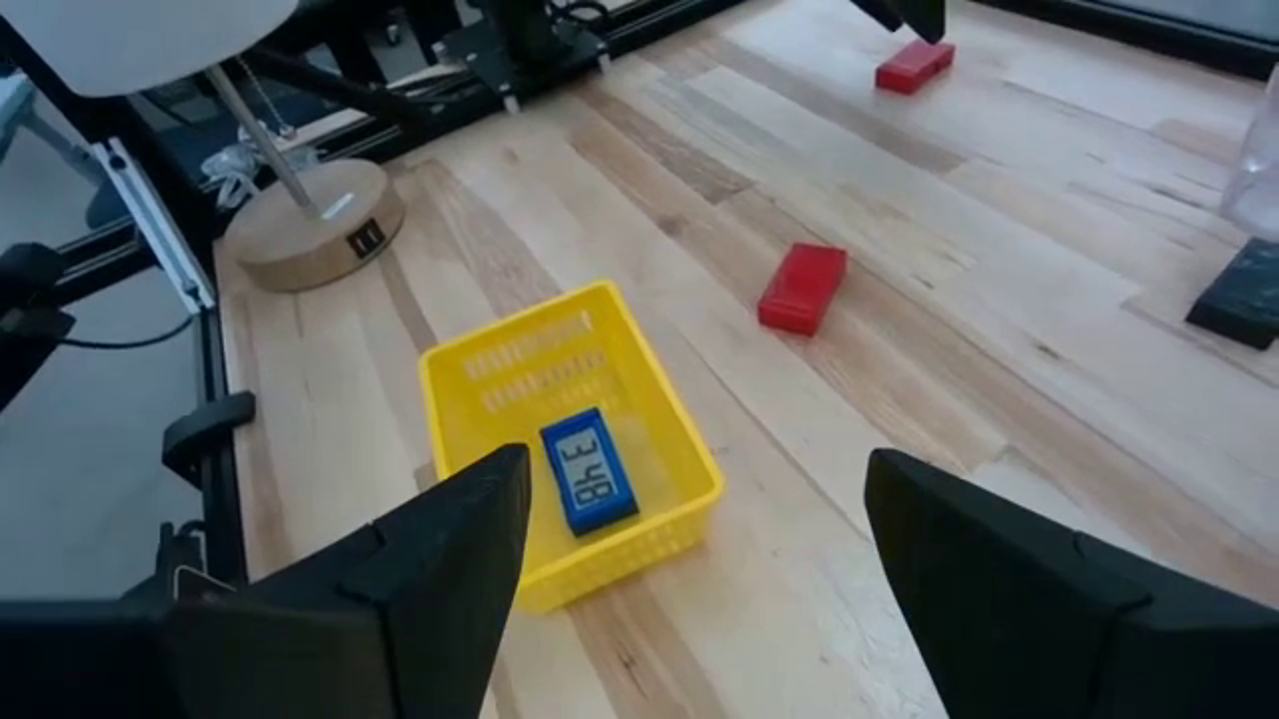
> If the robot picked up the yellow tray at (562, 360), would it need to carry it left or right to reach the red block at (806, 278)?
Options: left | right
right
> Quick check: is the red block at (806, 278) more than 6 cm wide?
Options: Yes | No
No
